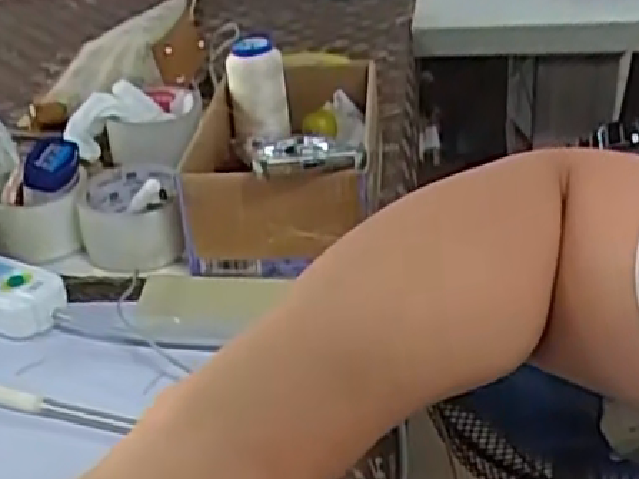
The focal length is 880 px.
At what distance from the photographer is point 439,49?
1086 mm

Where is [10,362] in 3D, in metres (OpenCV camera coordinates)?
(-0.209, 0.083, 0.586)

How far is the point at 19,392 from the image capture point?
54.4 centimetres

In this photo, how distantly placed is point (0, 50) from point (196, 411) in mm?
1104

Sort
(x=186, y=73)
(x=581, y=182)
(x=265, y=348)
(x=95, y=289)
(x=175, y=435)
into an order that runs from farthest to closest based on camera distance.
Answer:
(x=186, y=73)
(x=95, y=289)
(x=581, y=182)
(x=265, y=348)
(x=175, y=435)

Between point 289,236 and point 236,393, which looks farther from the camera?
point 289,236

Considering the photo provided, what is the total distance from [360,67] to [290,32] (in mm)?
338

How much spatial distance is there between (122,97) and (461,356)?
0.580 metres

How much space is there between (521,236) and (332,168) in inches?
10.49

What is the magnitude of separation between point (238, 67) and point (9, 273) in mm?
259

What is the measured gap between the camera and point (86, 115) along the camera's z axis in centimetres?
81.4

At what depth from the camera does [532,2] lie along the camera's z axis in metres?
1.045

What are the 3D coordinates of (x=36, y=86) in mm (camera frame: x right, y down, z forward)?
(-347, -188, 1063)

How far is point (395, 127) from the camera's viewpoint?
0.867 metres

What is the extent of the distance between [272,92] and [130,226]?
170 mm

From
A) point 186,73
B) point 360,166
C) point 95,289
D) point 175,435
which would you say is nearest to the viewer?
point 175,435

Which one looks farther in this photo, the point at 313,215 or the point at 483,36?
the point at 483,36

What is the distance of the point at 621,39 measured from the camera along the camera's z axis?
1071mm

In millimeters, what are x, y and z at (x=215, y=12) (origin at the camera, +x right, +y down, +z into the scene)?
(-168, -366, 1412)

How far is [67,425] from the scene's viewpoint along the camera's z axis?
53.1 cm

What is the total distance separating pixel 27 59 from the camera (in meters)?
1.224

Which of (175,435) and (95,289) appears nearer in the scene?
(175,435)

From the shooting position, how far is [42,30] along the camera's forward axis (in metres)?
1.317
